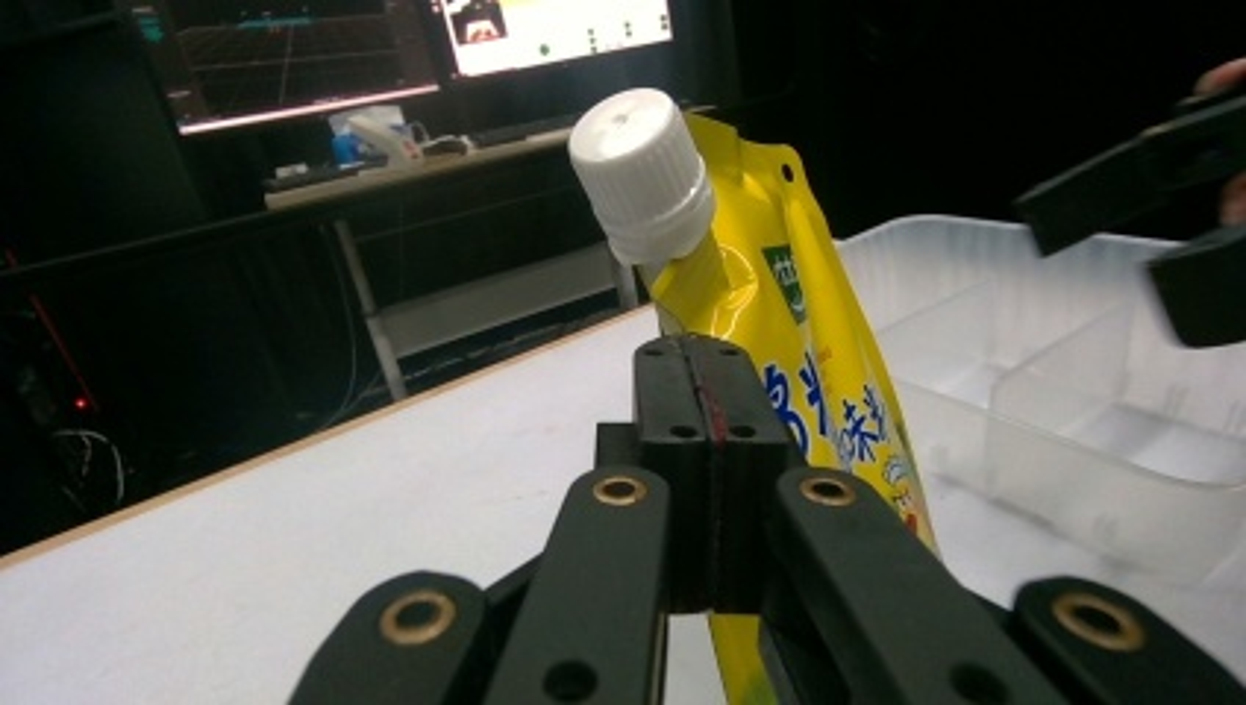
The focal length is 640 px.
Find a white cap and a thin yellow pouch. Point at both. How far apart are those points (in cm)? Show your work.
White cap: pixel (639, 165), depth ≈ 12.4 cm
Thin yellow pouch: pixel (706, 210), depth ≈ 14.1 cm
Difference in the image plane ≈ 1.6 cm
Depth difference = 14.1 - 12.4 = 1.7 cm
Distance = √(difference in the image plane² + depth difference²) = √(1.6² + 1.7²) = 2.3 cm
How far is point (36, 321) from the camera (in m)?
1.568
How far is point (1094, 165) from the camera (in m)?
0.215
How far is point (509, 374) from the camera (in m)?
0.530
